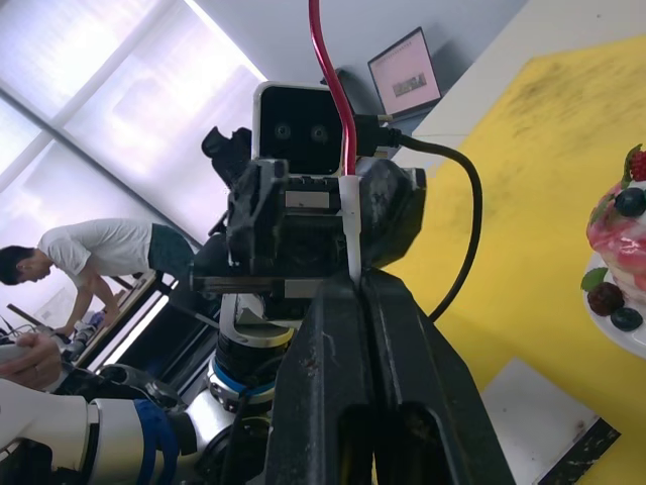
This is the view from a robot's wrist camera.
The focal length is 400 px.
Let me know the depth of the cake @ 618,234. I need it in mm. 200 mm
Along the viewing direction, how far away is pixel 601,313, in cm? 23.2 cm
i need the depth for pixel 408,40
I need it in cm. 114.4 cm
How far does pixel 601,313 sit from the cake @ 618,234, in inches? 2.3 in
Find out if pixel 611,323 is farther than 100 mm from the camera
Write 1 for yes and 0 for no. 1
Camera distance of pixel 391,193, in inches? 4.2 in
